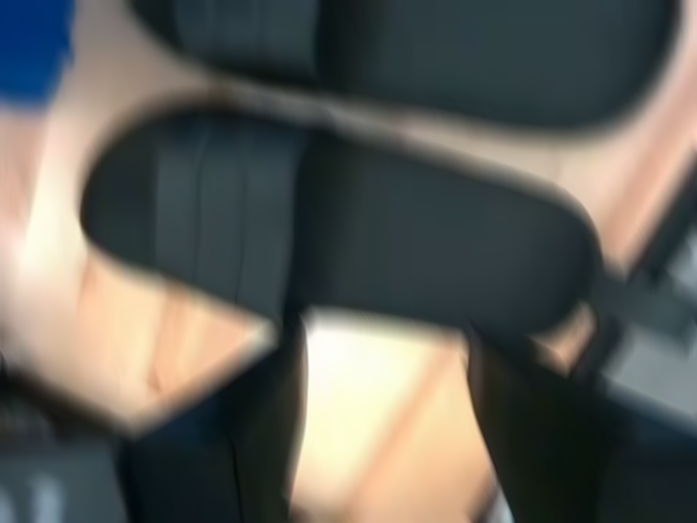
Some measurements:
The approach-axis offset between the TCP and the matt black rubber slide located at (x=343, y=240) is 117 mm.
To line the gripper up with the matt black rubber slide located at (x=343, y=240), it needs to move 12 mm left.
